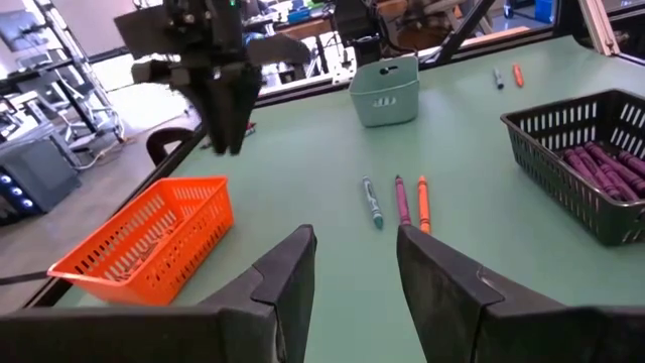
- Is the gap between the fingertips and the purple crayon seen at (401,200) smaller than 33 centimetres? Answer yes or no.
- yes
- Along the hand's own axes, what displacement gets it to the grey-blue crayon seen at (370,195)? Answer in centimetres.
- 3.7 centimetres right / 7.4 centimetres down / 22.9 centimetres forward
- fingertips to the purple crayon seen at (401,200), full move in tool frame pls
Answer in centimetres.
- 6.6 centimetres right / 7.1 centimetres down / 20.8 centimetres forward
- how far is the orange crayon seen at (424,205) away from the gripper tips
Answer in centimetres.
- 22.0 centimetres
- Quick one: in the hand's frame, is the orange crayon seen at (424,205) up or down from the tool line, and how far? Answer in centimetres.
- 7.0 centimetres down
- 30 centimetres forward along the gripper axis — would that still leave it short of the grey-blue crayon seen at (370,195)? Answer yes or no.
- no
